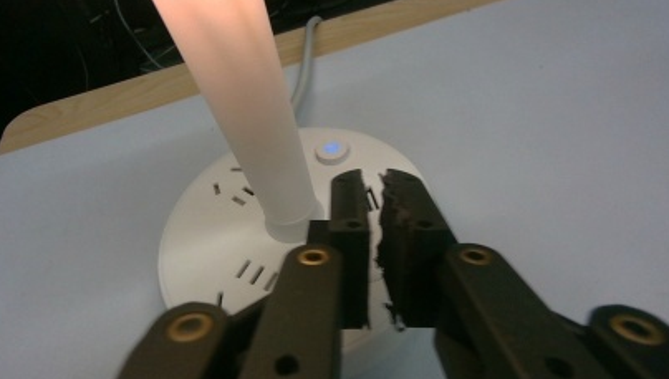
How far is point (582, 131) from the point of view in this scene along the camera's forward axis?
0.656 ft

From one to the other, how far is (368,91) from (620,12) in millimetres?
211

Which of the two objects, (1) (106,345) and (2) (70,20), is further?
(2) (70,20)

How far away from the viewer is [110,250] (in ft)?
0.614

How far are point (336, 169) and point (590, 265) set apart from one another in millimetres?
116

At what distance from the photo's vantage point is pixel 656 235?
0.155 m

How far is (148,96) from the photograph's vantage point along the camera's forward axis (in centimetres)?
31.4

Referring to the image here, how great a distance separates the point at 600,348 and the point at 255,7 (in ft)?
0.301

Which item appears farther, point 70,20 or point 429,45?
point 70,20

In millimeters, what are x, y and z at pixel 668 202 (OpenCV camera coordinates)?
(156, 6, 165)

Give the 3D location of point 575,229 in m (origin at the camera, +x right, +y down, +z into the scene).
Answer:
(0.110, 0.018, 0.162)

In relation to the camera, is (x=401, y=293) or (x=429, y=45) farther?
(x=429, y=45)

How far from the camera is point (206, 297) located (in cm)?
13.1

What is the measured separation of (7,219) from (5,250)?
25 millimetres

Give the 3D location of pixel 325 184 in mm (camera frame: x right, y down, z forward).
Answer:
(-4, -2, 159)

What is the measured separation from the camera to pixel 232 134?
0.104 meters

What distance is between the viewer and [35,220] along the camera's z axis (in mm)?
208

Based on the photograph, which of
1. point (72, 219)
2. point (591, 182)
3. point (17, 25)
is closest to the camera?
point (591, 182)

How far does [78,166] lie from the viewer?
234mm

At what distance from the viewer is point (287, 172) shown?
0.118 m

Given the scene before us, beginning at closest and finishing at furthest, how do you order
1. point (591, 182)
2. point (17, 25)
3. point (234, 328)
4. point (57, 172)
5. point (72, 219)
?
point (234, 328)
point (591, 182)
point (72, 219)
point (57, 172)
point (17, 25)

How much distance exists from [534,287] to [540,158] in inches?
3.04
